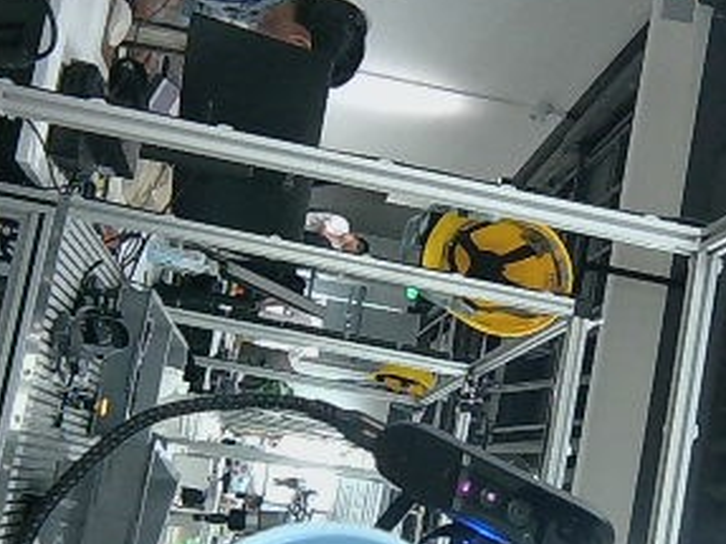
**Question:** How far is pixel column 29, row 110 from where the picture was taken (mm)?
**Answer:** 1478 mm

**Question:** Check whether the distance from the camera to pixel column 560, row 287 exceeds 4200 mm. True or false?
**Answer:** false

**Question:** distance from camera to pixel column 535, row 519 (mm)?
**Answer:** 371 mm

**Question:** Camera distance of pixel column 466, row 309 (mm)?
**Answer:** 2271 mm

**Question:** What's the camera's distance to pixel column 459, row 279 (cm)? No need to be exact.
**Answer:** 210 cm

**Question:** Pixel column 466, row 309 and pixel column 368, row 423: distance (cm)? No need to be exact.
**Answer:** 188 cm

